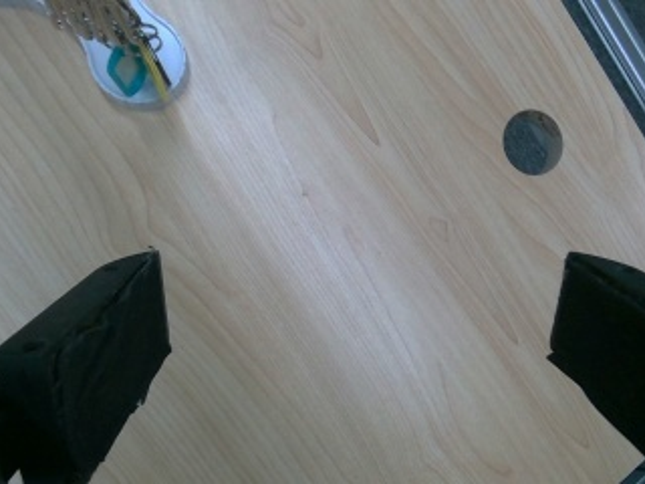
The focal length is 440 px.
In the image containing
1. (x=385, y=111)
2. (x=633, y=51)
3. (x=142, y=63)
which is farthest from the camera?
(x=633, y=51)

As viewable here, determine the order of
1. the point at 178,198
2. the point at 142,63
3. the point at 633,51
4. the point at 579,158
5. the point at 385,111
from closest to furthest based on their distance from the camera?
the point at 142,63 < the point at 178,198 < the point at 385,111 < the point at 579,158 < the point at 633,51

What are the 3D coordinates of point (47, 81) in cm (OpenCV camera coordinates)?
(-17.2, -10.0, 27.1)

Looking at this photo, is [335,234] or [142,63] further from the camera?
[335,234]

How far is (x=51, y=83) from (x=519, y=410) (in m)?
0.388

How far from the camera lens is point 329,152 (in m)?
0.302

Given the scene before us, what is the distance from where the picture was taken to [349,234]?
0.992 ft

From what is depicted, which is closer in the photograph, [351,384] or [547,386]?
[351,384]

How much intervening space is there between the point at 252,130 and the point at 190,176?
0.051 metres

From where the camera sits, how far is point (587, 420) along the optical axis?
33.1 cm

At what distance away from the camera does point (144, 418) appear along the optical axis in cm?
27.5

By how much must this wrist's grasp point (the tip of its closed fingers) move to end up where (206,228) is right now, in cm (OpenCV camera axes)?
(-8.4, -1.5, 17.3)

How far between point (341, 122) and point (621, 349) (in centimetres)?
25.5

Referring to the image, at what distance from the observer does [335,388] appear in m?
0.298

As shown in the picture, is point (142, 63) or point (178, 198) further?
point (178, 198)

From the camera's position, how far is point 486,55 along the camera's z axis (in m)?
0.325

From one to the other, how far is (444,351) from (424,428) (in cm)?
5.5

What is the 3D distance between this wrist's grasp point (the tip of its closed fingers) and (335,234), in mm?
188

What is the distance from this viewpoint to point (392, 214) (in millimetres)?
308

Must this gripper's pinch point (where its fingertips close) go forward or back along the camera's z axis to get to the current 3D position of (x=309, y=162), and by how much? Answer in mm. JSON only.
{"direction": "forward", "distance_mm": 186}

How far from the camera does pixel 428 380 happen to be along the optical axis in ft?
1.015

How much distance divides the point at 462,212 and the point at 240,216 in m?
0.158

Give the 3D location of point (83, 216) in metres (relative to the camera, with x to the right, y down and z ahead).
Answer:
(-0.149, -0.016, 0.272)

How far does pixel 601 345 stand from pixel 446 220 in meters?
0.244

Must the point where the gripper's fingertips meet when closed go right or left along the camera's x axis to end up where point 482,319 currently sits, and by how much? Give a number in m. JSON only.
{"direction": "right", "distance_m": 0.108}

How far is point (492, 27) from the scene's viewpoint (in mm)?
326

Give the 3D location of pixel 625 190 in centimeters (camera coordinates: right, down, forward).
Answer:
(24.0, -4.1, 34.4)
